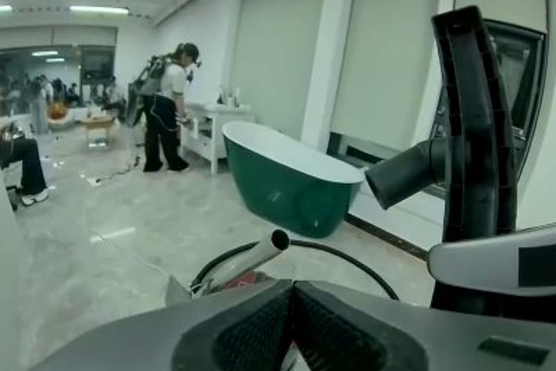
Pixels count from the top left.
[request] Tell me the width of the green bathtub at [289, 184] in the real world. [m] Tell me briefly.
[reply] From the image, the width of the green bathtub at [289, 184] is estimated at 1.017 meters.
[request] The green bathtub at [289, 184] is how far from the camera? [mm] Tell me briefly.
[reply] Measured from the camera, the green bathtub at [289, 184] is 1430 millimeters away.
